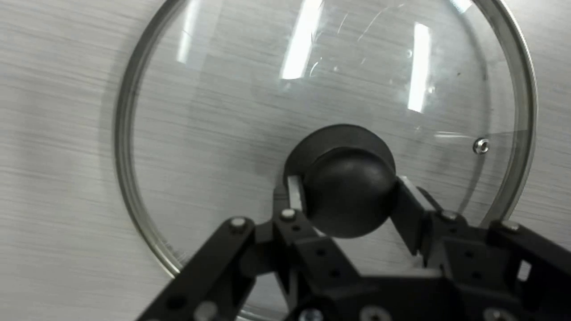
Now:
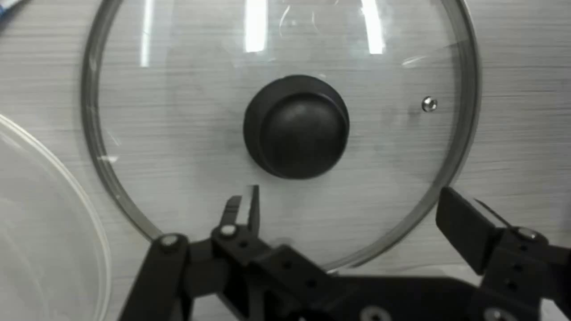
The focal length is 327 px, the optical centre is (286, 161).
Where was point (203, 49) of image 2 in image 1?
[46, 157]
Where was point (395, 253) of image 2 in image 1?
out of view
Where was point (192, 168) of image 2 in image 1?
[19, 258]
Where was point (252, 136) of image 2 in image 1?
moved
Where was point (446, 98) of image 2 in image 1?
hidden
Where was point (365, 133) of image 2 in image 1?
hidden
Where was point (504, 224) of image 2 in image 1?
on the gripper
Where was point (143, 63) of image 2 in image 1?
out of view
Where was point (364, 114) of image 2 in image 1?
hidden
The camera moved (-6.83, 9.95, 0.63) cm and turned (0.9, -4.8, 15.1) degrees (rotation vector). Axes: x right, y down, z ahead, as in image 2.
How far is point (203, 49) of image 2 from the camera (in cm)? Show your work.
Match in image 1: (46, 157)
Lens distortion: small
Without the rotation = (46, 157) rotated by (-0.9, 4.8, -15.1) degrees = (93, 218)
Shift in y = 218 − 49 = 169 px
Pixels from centre = 218 − 161 = 57 px
Depth = (focal length × move down − pixels from centre × move ahead) ÷ shift = (327 × 9.95 − 57 × 0.63) ÷ 169 = (3253.65 − 35.91) ÷ 169 = 3217.74 ÷ 169 = 19.0 cm
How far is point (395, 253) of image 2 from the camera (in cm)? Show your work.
Match in image 1: out of view, so can't triangulate
Depth ≈ 24.8 cm
